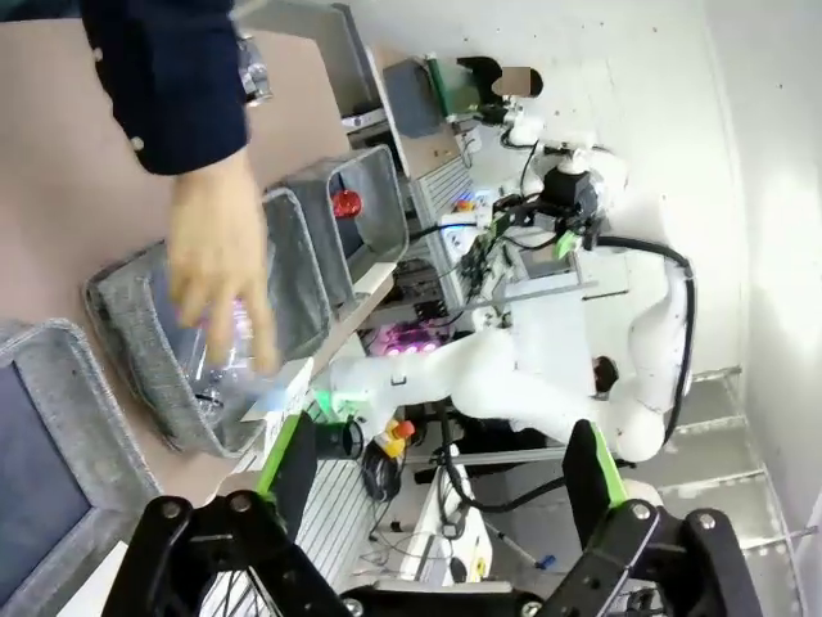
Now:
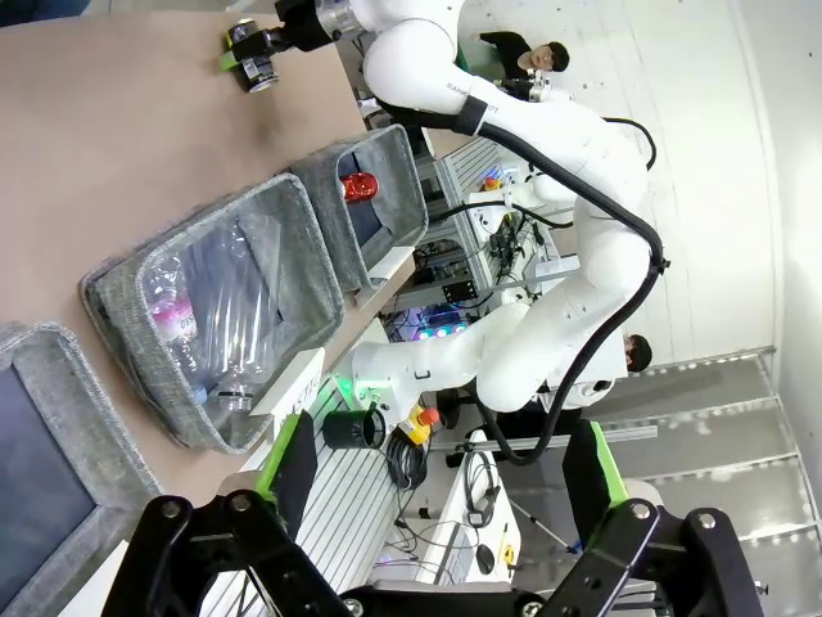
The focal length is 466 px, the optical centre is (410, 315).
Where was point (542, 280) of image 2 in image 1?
[512, 301]
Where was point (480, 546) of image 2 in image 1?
[454, 559]
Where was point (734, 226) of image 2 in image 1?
[701, 250]
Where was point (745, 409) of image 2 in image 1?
[711, 428]
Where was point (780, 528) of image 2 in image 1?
[748, 543]
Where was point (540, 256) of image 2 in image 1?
[509, 277]
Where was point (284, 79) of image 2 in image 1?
[278, 96]
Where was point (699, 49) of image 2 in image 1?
[672, 77]
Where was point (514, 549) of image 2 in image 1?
[486, 562]
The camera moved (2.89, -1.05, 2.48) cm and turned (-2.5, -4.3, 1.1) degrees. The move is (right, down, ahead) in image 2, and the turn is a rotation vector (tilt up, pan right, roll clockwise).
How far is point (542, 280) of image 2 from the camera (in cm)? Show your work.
Same point in image 1: (512, 301)
Lens distortion: small
Without the rotation = (512, 301) rotated by (2.5, 4.3, -1.1) degrees = (549, 278)
Shift in x = 549 - 542 = 7 px, too small to triangulate
Estimated depth: about 218.8 cm
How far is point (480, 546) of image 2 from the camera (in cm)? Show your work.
Same point in image 1: (454, 559)
Lens distortion: too large to triangulate
Estimated depth: about 116.8 cm
